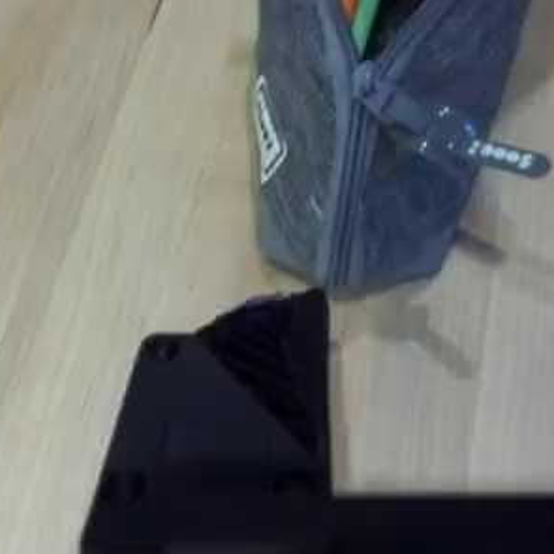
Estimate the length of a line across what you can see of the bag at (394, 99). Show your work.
Actual span ~ 9.5 cm
Endpoints: (252, 97), (500, 101)
Span in pixels = sqrt((500 - 252)**2 + (101 - 97)**2) = 248 px
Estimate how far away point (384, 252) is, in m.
0.25
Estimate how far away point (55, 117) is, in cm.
33.0
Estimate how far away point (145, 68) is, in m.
0.34
